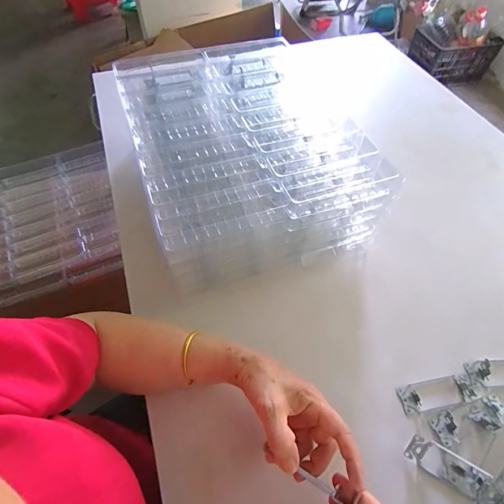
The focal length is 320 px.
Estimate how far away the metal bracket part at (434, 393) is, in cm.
44.2
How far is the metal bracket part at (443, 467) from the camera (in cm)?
38.9
